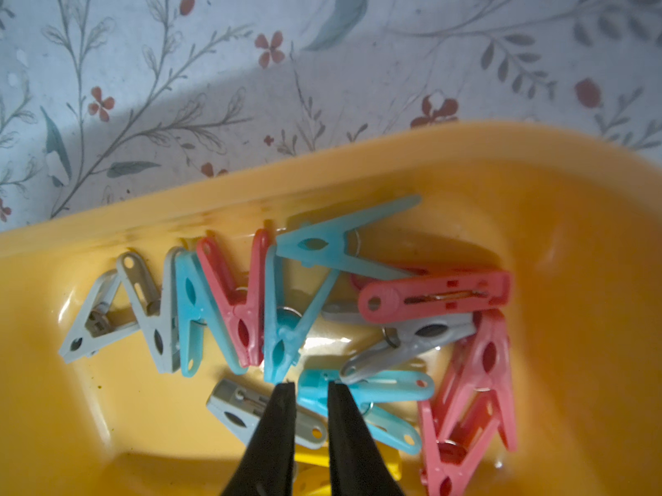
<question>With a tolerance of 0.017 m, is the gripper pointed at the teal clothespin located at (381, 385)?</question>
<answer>No.</answer>
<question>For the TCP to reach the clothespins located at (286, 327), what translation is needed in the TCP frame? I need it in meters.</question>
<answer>Left: 0.011 m, then up: 0.005 m, then forward: 0.029 m.</answer>
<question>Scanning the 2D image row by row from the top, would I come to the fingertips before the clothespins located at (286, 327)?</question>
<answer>No.</answer>
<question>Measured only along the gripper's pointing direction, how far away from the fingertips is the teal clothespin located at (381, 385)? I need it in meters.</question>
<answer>0.018 m.</answer>
